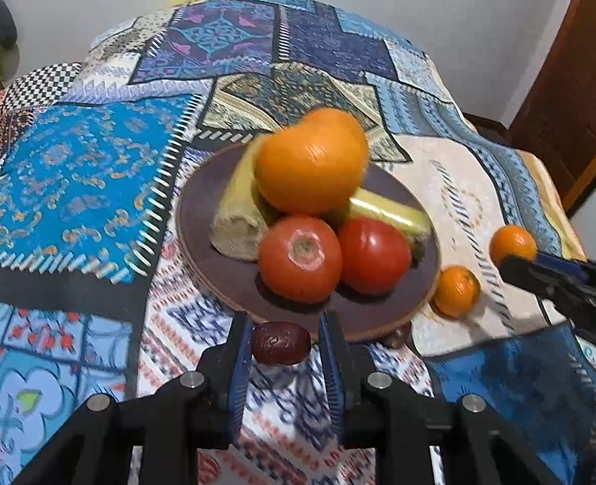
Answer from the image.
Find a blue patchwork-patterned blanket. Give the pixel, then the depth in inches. (x=72, y=196), 7.9 inches
